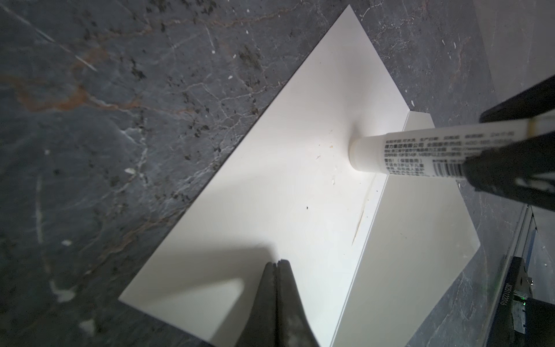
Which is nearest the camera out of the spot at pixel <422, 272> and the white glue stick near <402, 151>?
the white glue stick near <402, 151>
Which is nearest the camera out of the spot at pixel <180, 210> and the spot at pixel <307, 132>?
the spot at pixel <180, 210>
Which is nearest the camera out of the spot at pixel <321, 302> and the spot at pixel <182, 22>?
the spot at pixel <182, 22>
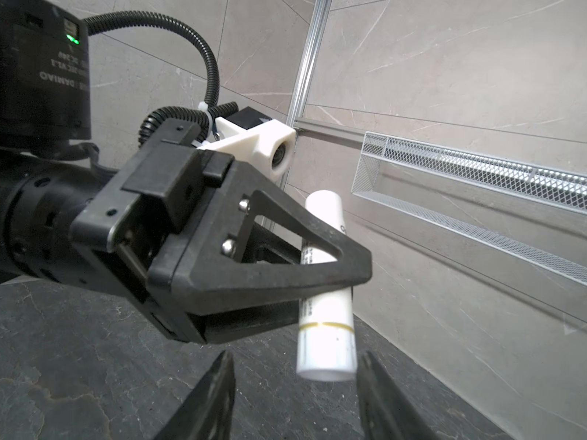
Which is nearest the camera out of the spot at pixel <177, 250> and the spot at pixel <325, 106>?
the spot at pixel <177, 250>
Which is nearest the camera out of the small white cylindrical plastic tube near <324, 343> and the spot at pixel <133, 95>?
the small white cylindrical plastic tube near <324, 343>
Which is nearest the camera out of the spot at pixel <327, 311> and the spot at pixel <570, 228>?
the spot at pixel <327, 311>
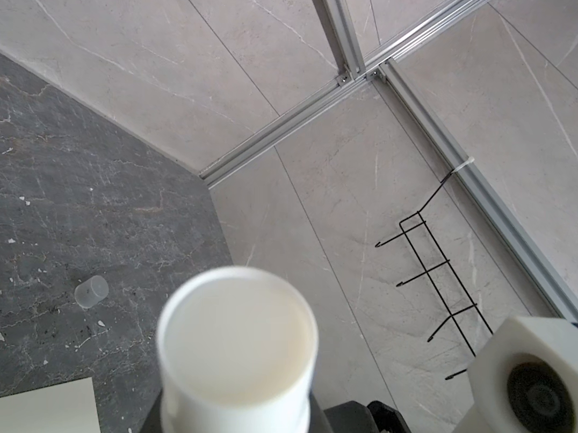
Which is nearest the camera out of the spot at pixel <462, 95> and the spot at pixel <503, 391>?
the spot at pixel <503, 391>
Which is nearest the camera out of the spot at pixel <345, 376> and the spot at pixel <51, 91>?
the spot at pixel <51, 91>
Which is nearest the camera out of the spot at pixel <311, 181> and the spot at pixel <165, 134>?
the spot at pixel <165, 134>
